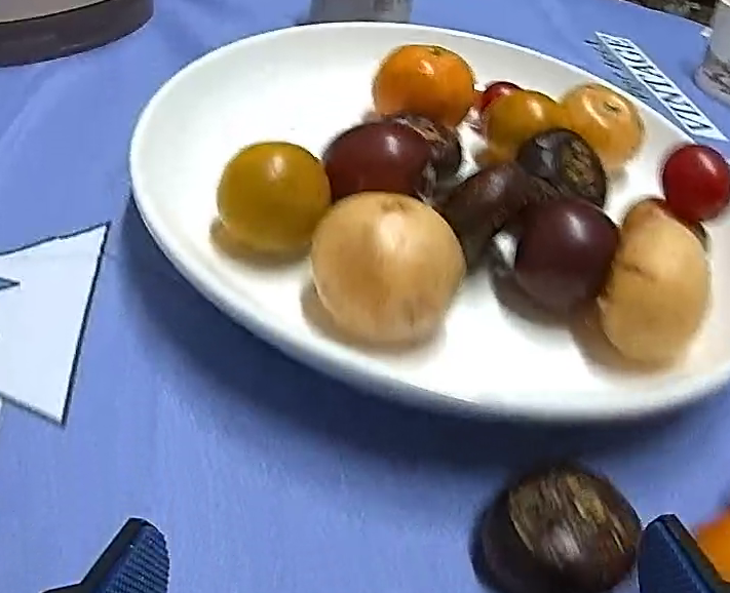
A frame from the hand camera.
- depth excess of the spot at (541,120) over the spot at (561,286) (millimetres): 64
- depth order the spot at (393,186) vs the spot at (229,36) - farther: spot at (229,36)
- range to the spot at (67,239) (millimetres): 219
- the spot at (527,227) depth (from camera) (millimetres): 197
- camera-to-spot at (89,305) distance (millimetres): 197
